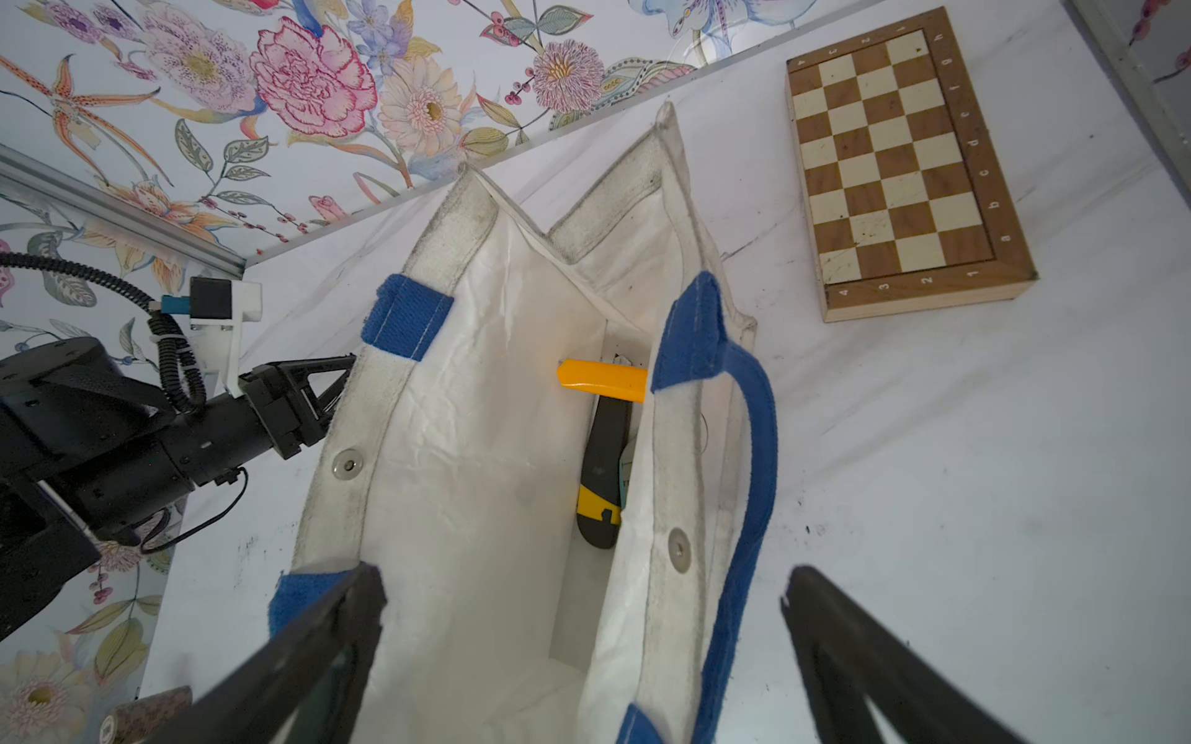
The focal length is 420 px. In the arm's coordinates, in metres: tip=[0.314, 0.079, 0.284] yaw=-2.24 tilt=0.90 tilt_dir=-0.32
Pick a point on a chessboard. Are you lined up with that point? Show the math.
Chessboard: pixel (912, 215)
Spot straight below the gripper: (658, 569)
Offset right in the image ≈ 0.167 m
Offset up in the image ≈ 0.220 m
Image right, in the arm's axes = (cos(yaw), sin(yaw)) = (cos(-2.24), sin(-2.24)) = (-0.620, -0.784)
Image up, in the arm's axes = (-sin(yaw), cos(yaw)) = (0.784, -0.620)
Move = offset right × image right + offset up × image up = 0.167 × (-0.620, -0.784) + 0.220 × (0.784, -0.620) = (0.069, -0.267) m
New position = tip + move = (0.314, 0.079) + (0.069, -0.267) = (0.383, -0.188) m
Length of the move = √(0.069² + (-0.267)²) = 0.276 m
Lined up (within 0.02 m)? 0.276 ≥ 0.02, so no
